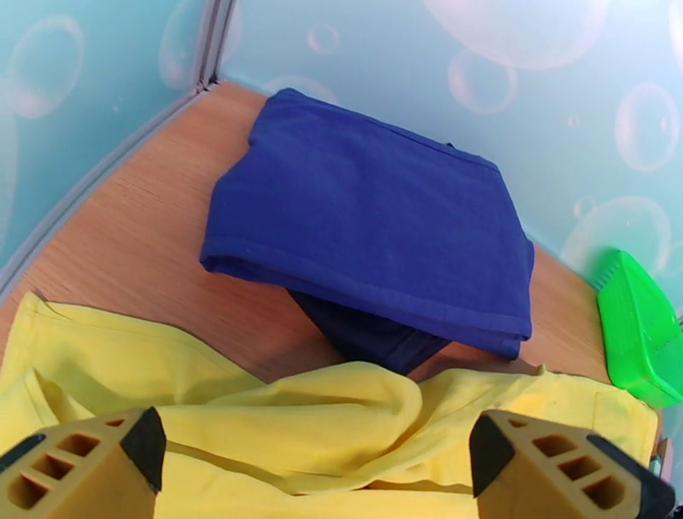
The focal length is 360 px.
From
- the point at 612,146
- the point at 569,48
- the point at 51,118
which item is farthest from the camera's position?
the point at 612,146

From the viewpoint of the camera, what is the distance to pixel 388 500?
229mm

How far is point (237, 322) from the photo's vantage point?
28.2 centimetres

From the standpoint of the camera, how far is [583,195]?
464 mm

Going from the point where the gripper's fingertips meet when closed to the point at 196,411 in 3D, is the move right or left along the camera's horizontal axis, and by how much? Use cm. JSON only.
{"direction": "left", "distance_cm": 8.2}

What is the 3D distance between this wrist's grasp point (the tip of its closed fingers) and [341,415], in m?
0.14

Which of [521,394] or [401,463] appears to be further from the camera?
[521,394]

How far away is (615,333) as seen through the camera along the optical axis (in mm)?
423

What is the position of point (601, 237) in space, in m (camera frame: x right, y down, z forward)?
(0.515, -0.046, 0.496)

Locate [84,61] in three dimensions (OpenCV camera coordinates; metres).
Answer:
(-0.241, -0.206, 0.256)

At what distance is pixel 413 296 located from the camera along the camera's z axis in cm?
29.5

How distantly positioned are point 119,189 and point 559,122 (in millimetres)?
577

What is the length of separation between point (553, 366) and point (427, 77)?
1.393 feet

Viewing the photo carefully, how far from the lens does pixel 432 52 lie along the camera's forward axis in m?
0.41

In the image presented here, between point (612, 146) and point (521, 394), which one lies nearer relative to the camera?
point (521, 394)

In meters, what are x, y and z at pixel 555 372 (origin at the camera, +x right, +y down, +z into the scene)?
(0.298, 0.139, 0.362)

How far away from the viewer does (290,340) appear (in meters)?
0.29

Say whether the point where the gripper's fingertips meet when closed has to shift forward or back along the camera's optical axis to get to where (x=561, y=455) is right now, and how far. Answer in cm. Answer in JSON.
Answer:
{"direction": "back", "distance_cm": 3.2}

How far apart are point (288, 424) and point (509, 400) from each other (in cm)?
19.6

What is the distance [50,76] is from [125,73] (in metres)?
0.12

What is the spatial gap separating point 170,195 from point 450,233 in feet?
0.92

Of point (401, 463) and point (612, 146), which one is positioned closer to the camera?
point (401, 463)

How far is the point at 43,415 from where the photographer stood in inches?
7.10

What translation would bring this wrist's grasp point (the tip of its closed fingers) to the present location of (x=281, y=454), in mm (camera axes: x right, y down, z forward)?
(-28, 79, 122)

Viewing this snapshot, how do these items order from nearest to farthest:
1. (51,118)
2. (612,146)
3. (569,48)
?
1. (51,118)
2. (569,48)
3. (612,146)

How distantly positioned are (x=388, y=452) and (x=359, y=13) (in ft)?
1.66

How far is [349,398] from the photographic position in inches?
9.16
